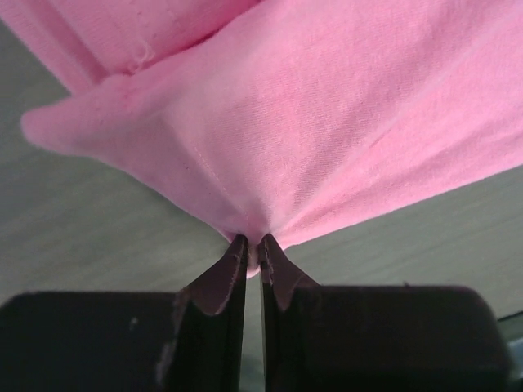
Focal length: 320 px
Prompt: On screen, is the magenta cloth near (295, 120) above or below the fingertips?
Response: The magenta cloth near (295, 120) appears above the fingertips in the image.

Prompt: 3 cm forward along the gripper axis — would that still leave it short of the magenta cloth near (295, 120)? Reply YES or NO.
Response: NO

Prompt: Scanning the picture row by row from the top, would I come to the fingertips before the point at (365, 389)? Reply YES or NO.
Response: YES.

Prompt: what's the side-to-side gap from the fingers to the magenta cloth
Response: It comes to 1.5 cm right.

